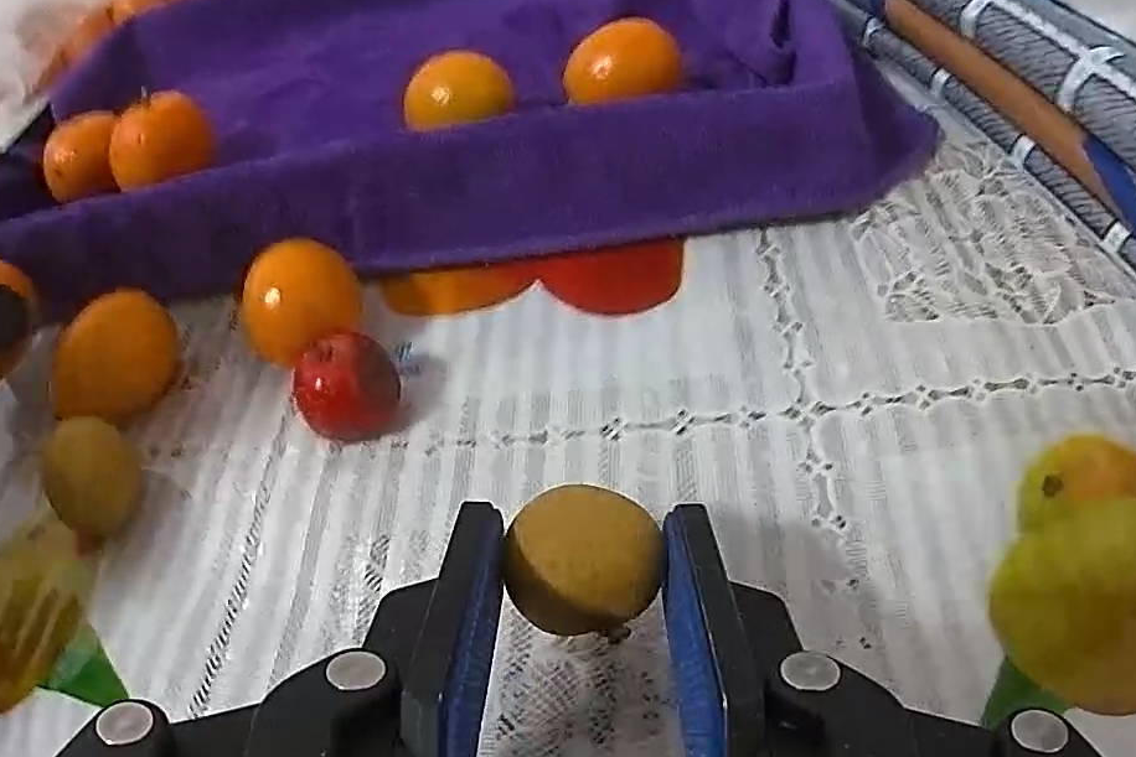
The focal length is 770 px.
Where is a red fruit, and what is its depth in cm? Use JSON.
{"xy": [347, 385], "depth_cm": 16.2}
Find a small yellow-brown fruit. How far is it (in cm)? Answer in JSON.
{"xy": [583, 544], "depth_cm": 10.8}
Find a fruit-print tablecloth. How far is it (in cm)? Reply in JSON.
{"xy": [878, 358], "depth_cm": 16.5}
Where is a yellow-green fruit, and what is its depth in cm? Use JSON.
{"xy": [89, 476], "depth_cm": 15.0}
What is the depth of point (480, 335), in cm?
19.0
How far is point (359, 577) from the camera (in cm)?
14.5
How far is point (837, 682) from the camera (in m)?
0.07
